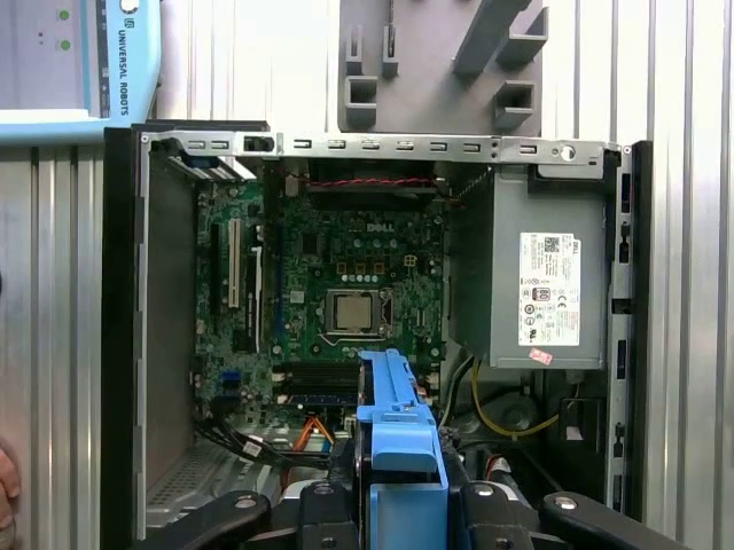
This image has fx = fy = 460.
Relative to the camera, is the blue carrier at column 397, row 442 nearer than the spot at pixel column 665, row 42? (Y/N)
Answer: Y
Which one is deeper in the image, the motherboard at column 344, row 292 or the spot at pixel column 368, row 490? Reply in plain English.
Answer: I think the motherboard at column 344, row 292.
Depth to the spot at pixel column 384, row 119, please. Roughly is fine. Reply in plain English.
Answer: Maybe 18 inches.
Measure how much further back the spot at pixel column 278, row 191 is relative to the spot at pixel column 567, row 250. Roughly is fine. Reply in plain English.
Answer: Approximately 5 inches.
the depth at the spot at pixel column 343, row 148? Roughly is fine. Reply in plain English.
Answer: 12 inches, roughly.
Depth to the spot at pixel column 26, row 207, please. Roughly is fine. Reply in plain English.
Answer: Around 18 inches.
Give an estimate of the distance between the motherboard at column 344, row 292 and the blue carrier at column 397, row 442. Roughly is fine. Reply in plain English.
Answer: Estimated: 13 inches.
